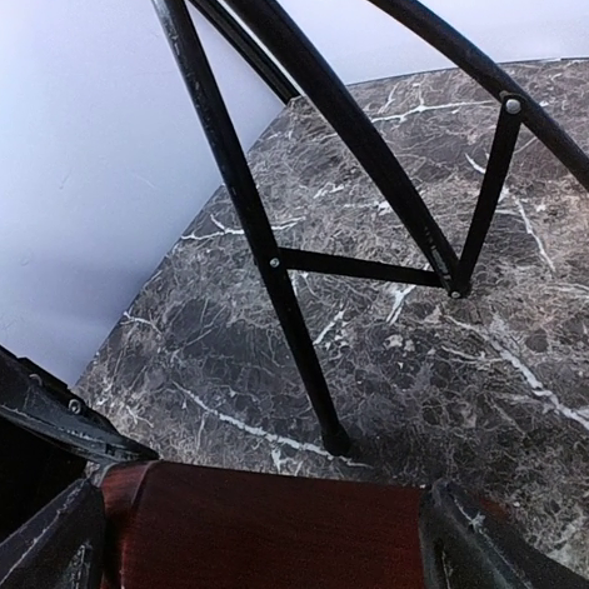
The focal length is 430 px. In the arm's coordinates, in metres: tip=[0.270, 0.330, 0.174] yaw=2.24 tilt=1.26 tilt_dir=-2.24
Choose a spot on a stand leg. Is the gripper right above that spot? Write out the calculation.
Stand leg: pixel (169, 4)
Spot straight below the gripper: (333, 526)
Gap right in the image ≈ 0.015 m, after correcting for the viewing angle (in raw pixels, the point is left of the landing spot)
Gap up in the image ≈ 0.163 m
Image right, in the arm's axes = (cos(yaw), sin(yaw)) = (cos(2.24), sin(2.24)) = (-0.620, 0.784)
Image up, in the arm's axes = (-sin(yaw), cos(yaw)) = (-0.784, -0.620)
Move = gap right × image right + gap up × image up = 0.015 × (-0.620, 0.784) + 0.163 × (-0.784, -0.620) = (-0.137, -0.089) m
Target = tip + move = (0.270, 0.330) + (-0.137, -0.089) = (0.133, 0.241) m
Length of the move = √((-0.137)² + (-0.089)²) = 0.163 m
Lined up (within 0.02 m)? 0.163 ≥ 0.02, so no
